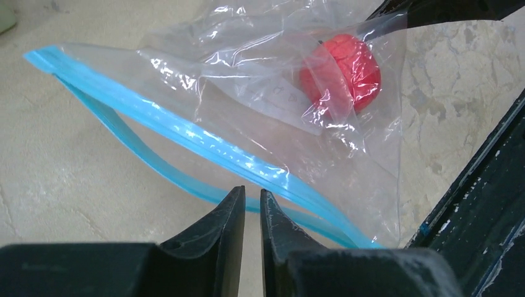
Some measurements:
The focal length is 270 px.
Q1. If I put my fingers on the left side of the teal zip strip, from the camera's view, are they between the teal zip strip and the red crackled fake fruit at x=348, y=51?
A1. No

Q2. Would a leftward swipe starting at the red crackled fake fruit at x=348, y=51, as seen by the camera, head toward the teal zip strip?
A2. Yes

